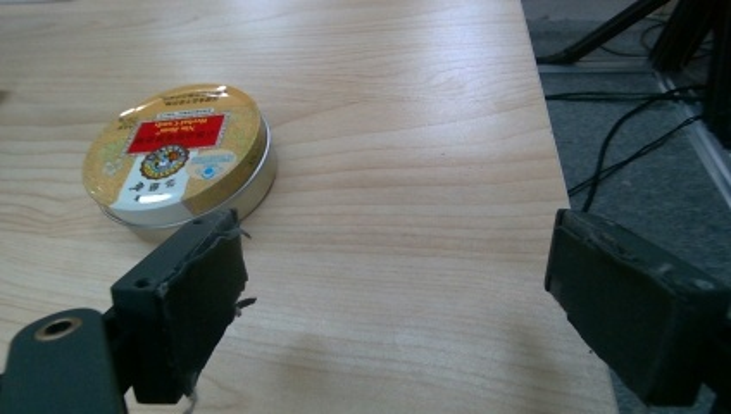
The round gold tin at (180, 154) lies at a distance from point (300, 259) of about 0.06 m.
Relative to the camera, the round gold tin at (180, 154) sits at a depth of 0.14 m.
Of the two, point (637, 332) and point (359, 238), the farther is point (359, 238).
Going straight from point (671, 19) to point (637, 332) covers 1.48 m.
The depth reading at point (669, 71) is 1.17 m.
